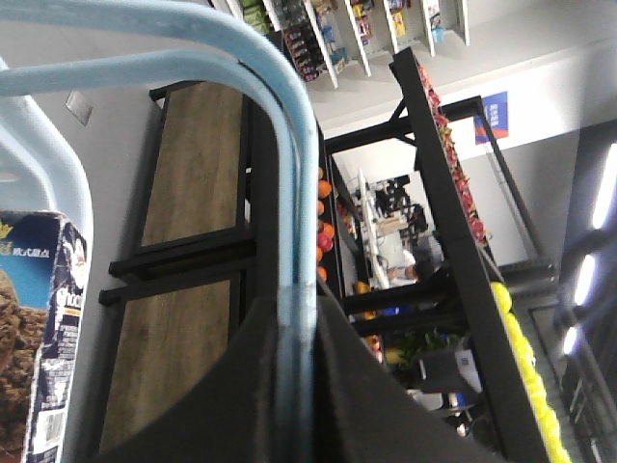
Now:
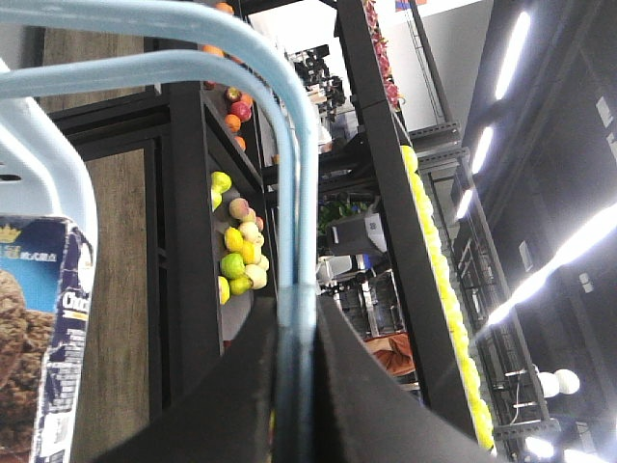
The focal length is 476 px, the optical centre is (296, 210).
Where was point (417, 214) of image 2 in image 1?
[514, 356]
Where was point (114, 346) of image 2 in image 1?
out of view
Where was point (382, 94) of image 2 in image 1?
[466, 229]
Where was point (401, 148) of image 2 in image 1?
[491, 284]
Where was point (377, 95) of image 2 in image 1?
[461, 230]
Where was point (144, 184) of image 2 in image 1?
[227, 315]
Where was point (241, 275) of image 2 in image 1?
hidden
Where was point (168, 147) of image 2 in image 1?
[252, 279]
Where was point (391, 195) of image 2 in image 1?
[483, 336]
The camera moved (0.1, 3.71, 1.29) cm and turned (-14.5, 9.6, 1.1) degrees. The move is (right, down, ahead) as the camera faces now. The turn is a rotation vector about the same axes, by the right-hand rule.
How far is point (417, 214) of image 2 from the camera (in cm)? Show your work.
Same point in image 1: (514, 356)
Lens distortion: small
Corrected for the turn = (514, 356) rotated by (14.5, -9.6, -1.1) degrees = (418, 223)
Parallax in y = 223 - 214 = 9 px, too small to triangulate
Depth by eye ≈ 153.1 cm
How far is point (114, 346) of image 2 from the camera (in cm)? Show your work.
Same point in image 1: out of view, so can't triangulate
Depth by eye ≈ 128.4 cm
